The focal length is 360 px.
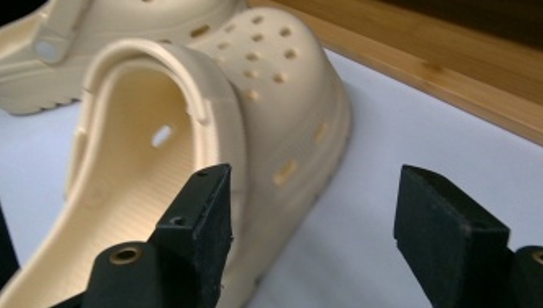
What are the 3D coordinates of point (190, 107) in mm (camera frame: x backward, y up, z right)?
(-140, 18, -31)

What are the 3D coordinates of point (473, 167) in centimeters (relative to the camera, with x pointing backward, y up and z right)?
(-20.0, -0.8, 11.6)

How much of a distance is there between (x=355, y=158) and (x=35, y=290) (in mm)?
186

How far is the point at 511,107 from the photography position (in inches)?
8.29

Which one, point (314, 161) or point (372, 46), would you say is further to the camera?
point (372, 46)

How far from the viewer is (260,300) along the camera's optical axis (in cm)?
18.1

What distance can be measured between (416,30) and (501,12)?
0.215ft

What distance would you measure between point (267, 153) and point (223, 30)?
0.109m

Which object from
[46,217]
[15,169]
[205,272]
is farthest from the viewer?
[15,169]

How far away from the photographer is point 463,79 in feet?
0.766

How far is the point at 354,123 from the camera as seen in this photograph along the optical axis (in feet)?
0.796

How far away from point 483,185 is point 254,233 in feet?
0.422

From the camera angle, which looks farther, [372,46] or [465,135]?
[372,46]

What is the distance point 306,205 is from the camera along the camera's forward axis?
20.1cm

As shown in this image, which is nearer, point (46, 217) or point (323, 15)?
point (46, 217)

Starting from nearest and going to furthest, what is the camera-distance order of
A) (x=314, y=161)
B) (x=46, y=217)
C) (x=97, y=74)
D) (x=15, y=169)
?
(x=97, y=74), (x=314, y=161), (x=46, y=217), (x=15, y=169)

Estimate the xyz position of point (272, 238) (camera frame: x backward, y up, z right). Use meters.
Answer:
(-0.179, -0.043, 0.001)

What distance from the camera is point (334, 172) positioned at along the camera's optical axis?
0.723 feet

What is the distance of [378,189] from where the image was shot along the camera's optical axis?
207mm

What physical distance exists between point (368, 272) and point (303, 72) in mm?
112

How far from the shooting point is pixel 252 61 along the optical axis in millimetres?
199

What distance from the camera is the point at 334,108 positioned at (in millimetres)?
214

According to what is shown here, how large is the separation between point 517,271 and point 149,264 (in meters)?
0.067
